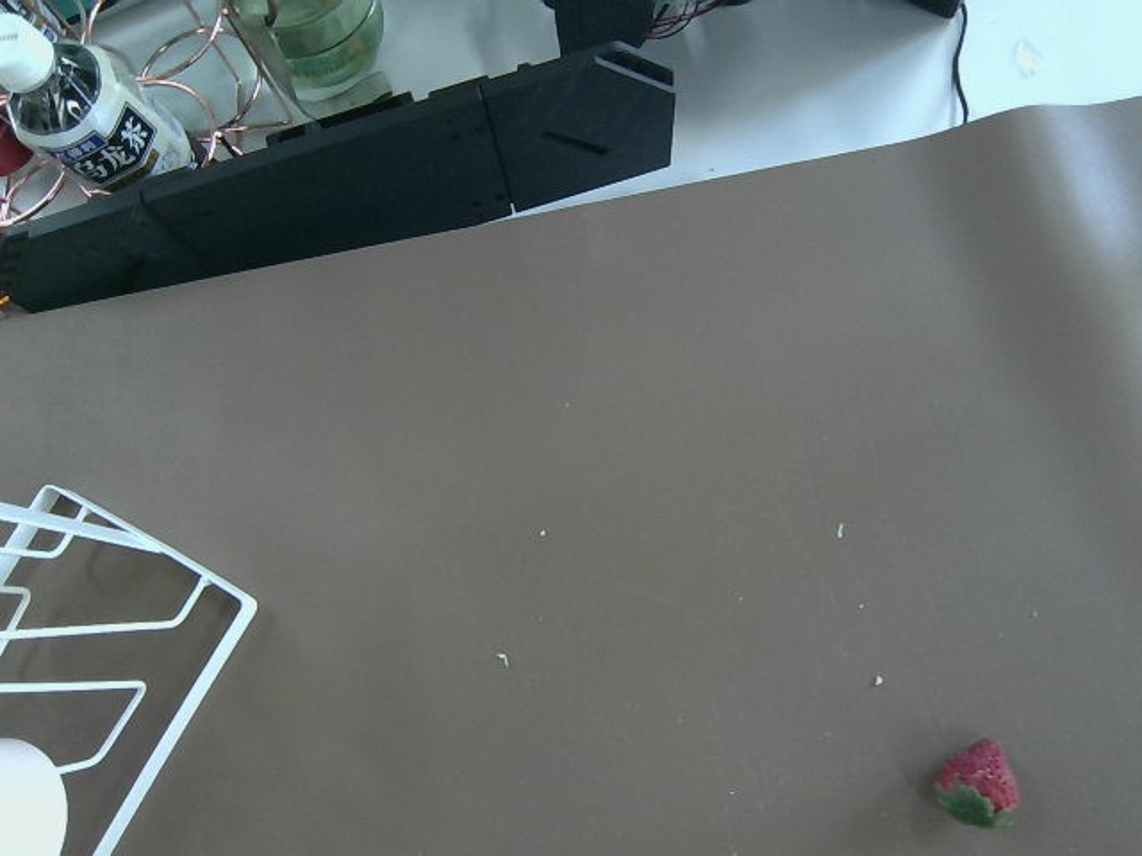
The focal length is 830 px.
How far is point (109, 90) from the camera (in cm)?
41.3
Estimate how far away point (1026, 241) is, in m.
0.434
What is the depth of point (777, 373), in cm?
42.8
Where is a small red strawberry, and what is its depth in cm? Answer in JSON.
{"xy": [976, 789], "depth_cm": 34.7}
